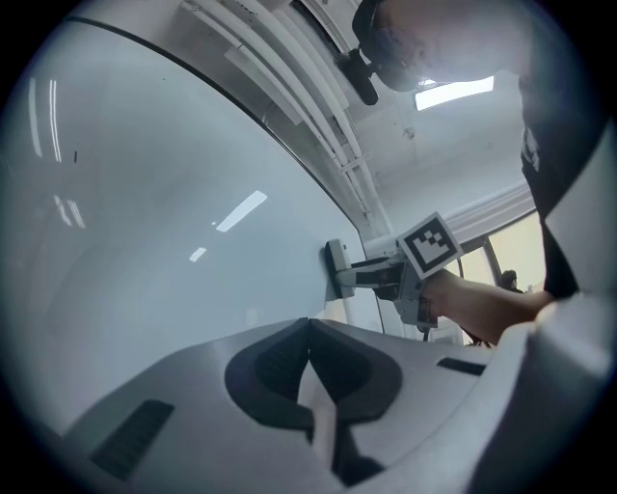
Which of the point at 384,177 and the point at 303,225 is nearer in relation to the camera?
the point at 303,225

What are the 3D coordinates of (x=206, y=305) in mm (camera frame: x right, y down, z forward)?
(-78, 45, 93)

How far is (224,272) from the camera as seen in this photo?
115 mm

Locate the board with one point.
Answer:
[145, 221]

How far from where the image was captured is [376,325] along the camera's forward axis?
1.585 ft

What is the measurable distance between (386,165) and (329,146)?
155.2 centimetres

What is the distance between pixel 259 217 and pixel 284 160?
18.6 cm

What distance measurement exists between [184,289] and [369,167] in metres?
2.852

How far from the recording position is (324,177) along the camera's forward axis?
1.918 metres

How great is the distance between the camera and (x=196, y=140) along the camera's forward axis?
118 mm

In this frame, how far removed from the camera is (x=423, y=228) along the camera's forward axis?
15.4 centimetres

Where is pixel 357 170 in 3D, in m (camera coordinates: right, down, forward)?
(0.722, -1.153, 1.982)

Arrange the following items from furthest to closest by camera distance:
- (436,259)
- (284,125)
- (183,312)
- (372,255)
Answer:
(372,255) > (284,125) > (436,259) > (183,312)

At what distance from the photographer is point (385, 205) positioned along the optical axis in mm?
2249

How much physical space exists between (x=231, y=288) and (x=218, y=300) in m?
0.017

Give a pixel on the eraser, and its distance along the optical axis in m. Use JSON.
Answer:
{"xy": [335, 268], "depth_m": 0.265}

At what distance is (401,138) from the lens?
5.665 ft

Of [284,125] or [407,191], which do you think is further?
[407,191]

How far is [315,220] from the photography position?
1.036 ft
